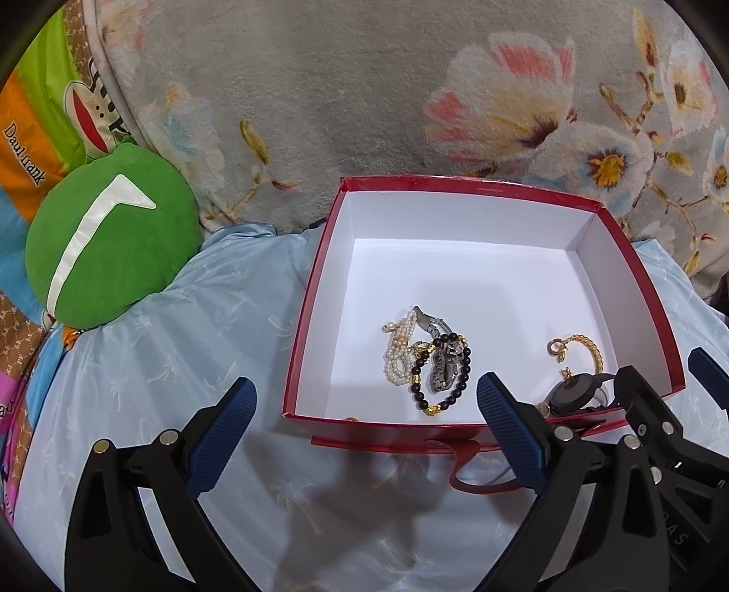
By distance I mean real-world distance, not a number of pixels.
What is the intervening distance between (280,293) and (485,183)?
26.3 cm

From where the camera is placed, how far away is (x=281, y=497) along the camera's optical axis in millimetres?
173

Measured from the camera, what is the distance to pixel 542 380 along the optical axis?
22.1 cm

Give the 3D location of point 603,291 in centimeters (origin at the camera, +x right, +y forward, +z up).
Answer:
(29.2, 25.0, 0.6)

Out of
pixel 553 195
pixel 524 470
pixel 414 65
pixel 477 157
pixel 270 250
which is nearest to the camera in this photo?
pixel 524 470

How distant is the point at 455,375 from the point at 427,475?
89 millimetres

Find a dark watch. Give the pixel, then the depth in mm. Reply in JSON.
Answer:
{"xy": [571, 396], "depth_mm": 179}

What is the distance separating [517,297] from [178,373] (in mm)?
387

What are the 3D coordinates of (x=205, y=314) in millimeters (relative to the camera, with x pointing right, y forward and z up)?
(-198, 309, -24)

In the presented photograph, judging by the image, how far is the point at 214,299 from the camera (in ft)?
1.06

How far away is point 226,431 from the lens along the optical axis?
0.08 metres

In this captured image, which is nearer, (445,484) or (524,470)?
(524,470)

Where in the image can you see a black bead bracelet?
(460, 387)

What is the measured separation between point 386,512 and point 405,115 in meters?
0.38

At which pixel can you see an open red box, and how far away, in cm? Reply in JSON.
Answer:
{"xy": [310, 313], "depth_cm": 19.1}

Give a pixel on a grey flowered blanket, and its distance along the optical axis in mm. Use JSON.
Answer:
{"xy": [364, 91], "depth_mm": 247}

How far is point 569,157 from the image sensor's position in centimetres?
25.4

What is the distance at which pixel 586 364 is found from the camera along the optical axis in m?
0.22

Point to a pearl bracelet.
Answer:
[398,348]

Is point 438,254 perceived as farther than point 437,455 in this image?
Yes

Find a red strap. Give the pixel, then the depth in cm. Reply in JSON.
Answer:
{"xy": [458, 480], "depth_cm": 14.5}

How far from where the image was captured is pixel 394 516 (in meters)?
0.16

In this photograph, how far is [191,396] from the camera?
236mm
